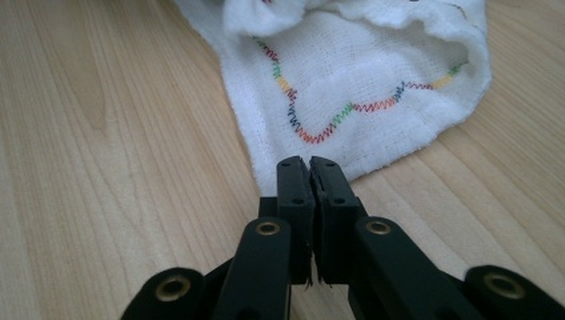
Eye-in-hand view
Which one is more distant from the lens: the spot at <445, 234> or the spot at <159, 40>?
The spot at <159, 40>, it's more distant.
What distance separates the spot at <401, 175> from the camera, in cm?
Roughly 12.3cm from the viewpoint.
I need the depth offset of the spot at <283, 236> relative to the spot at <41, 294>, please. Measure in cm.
Roughly -3.8cm.
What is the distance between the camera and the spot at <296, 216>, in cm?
Estimated at 7.2cm.
